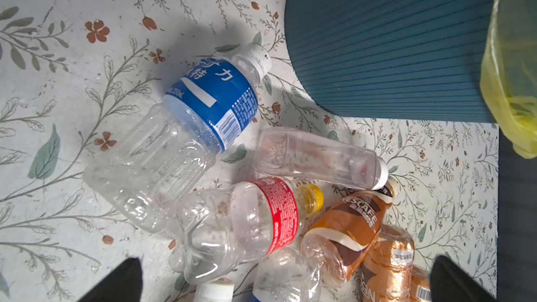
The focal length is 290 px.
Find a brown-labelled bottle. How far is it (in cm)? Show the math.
Position in the image: (389, 257)
Opposite edges: (360, 277), (411, 282)
Size in pixels = √((411 - 360)² + (282 - 277)²) = 51 px
Real size ≈ 5.8 cm
Depth = focal length × real size / size in pixels = 290 × 5.8 / 51 = 33.0 cm
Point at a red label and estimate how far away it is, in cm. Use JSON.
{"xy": [280, 196], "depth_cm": 25.6}
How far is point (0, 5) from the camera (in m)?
0.193
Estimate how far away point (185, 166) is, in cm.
20.2
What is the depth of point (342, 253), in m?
0.284
